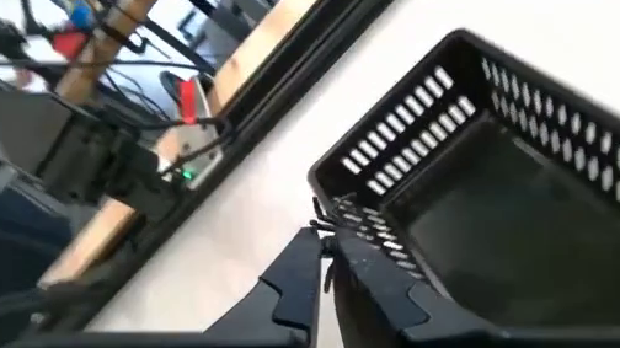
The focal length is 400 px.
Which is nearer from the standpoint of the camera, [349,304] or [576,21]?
[349,304]

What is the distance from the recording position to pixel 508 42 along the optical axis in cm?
25.5

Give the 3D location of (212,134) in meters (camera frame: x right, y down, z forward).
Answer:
(-0.099, -0.039, 0.404)

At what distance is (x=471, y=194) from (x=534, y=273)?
0.052 meters

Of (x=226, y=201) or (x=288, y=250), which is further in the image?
(x=226, y=201)

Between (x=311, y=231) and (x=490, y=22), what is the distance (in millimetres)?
235

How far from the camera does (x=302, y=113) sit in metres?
0.367

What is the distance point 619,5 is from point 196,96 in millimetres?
363

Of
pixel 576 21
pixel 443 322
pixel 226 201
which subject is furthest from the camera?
pixel 226 201

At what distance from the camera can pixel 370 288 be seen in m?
0.074

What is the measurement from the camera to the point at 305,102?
37.0 centimetres

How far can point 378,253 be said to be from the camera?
0.292 ft

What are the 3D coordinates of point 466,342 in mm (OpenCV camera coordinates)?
(18, 19, 45)

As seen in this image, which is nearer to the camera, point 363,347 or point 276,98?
point 363,347

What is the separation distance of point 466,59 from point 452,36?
0.014m

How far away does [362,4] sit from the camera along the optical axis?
14.12 inches

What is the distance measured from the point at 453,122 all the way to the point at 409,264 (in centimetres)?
8.6

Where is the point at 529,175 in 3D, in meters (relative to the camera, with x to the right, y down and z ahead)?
(0.110, 0.001, 0.205)

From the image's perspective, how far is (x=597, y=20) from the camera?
22.3cm

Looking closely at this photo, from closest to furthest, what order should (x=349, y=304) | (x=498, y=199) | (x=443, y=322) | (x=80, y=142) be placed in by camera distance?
(x=443, y=322) < (x=349, y=304) < (x=498, y=199) < (x=80, y=142)

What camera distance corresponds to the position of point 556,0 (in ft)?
0.807

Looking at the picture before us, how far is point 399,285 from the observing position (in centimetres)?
7.4

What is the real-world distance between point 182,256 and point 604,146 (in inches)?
13.71
